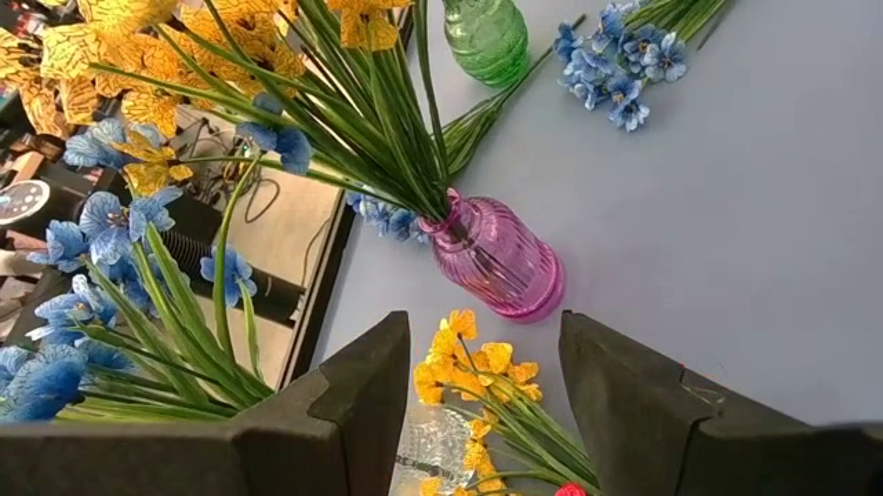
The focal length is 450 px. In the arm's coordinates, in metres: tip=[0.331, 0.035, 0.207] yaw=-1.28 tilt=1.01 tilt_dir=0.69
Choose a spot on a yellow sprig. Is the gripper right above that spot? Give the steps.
Yellow sprig: at (469, 364)
Where the gripper would land: (652, 443)
Error right in the picture ≈ -0.102 m
Error up in the picture ≈ 0.056 m
Picture right, in the arm's axes = (cos(yaw), sin(yaw)) = (cos(-1.28), sin(-1.28)) = (0.287, -0.958)
Picture up, in the arm's axes = (-sin(yaw), cos(yaw)) = (0.958, 0.287)
Move = error right × picture right + error up × picture up = -0.102 × (0.287, -0.958) + 0.056 × (0.958, 0.287) = (0.024, 0.114) m
New position = tip + move = (0.331, 0.035) + (0.024, 0.114) = (0.355, 0.149) m
Distance to move = √(0.024² + 0.114²) = 0.116 m
Lined up (within 0.02 m)? 0.116 ≥ 0.02, so no
